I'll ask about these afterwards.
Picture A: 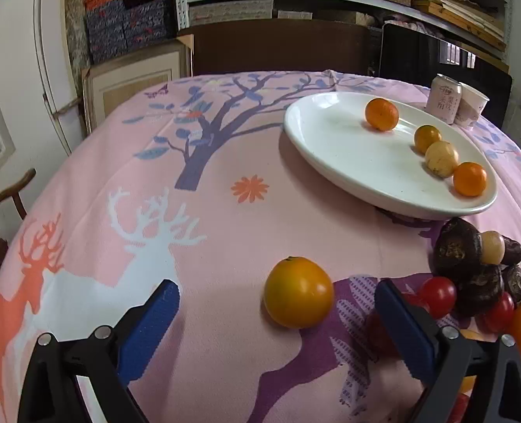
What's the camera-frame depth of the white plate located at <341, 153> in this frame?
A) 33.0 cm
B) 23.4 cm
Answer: B
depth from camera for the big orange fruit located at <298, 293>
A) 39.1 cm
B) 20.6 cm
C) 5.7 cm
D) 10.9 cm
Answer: D
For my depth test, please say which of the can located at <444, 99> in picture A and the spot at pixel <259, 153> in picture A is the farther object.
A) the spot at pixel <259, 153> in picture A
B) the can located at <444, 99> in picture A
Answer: B
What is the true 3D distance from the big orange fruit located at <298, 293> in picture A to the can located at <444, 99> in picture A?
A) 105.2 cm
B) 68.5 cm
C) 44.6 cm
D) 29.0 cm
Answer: C
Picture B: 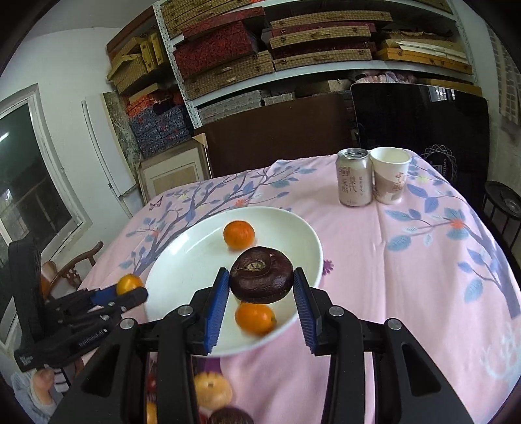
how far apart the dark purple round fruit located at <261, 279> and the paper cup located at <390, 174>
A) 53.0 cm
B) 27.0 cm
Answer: B
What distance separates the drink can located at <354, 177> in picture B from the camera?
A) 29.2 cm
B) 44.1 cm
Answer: A
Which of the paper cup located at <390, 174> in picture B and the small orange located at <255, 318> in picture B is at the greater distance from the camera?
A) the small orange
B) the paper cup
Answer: B
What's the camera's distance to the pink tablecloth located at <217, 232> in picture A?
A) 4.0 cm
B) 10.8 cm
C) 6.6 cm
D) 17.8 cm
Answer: D
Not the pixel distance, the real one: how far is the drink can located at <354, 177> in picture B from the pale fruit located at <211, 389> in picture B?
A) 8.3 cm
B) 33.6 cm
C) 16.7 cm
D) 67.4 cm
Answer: B
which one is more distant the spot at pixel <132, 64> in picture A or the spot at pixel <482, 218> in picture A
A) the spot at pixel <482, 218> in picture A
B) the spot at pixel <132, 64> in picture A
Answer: B
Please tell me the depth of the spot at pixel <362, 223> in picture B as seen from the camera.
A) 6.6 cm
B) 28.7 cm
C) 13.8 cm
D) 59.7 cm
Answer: B
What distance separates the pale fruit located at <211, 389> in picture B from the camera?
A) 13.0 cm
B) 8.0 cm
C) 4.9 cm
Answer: A
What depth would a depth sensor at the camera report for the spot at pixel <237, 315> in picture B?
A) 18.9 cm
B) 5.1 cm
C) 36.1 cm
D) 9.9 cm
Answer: A
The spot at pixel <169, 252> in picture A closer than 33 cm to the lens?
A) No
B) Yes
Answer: B
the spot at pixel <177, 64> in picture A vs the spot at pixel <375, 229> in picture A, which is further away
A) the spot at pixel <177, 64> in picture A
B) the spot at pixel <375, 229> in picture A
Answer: A
